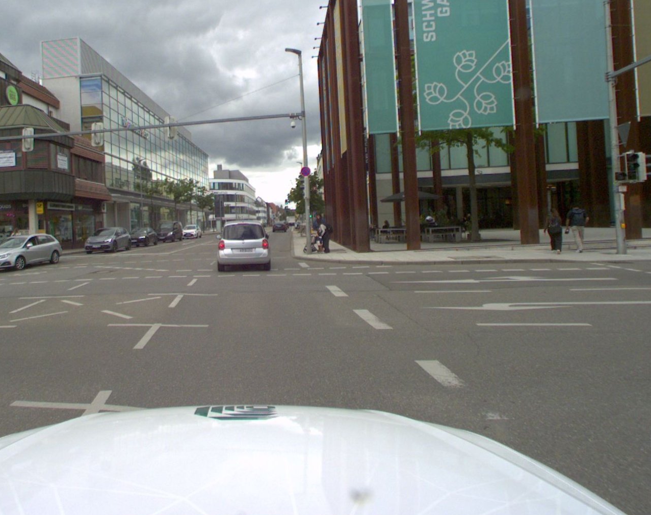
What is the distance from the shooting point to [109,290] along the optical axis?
35.7 ft

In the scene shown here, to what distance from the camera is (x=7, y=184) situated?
25.6 meters

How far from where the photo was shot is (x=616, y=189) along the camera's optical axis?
58.7 ft

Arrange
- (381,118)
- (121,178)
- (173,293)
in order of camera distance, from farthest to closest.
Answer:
(121,178), (381,118), (173,293)

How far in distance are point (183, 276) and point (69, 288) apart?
3.13 m

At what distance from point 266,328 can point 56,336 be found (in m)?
2.92

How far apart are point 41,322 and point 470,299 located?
742 centimetres

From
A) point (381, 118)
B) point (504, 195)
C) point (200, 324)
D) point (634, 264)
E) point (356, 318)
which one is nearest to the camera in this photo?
point (200, 324)

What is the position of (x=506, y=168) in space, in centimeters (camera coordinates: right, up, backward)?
(1233, 638, -3799)

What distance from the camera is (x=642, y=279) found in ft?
40.2

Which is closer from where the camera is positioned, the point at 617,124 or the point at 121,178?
the point at 617,124

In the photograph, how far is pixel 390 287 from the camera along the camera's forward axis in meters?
11.4

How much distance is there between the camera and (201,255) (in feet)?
72.4

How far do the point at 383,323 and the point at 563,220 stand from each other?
13.4 m

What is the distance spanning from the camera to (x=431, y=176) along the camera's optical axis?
37.6m

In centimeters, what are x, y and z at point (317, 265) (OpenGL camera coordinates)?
(-41, -24, -1644)

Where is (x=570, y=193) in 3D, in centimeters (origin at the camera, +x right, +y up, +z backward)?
(1797, 504, -4200)

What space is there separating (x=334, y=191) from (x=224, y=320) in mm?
23359

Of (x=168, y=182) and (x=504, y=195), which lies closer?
(x=504, y=195)

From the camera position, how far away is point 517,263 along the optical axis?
1595 cm

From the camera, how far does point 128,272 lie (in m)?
15.2

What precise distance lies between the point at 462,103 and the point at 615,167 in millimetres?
5478

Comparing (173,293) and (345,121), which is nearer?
(173,293)
